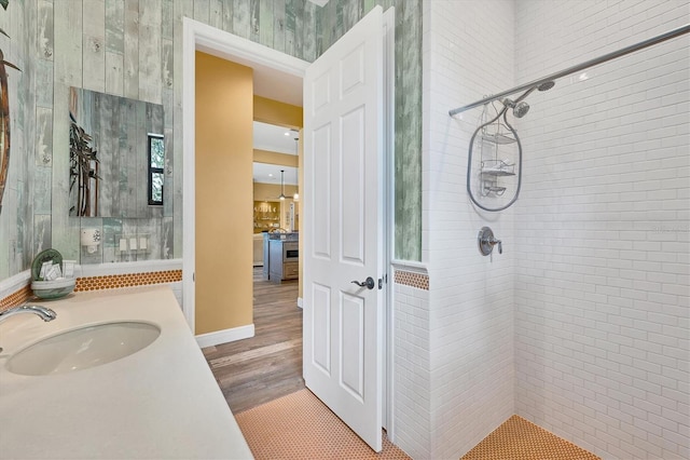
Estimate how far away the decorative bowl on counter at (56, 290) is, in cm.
134.9
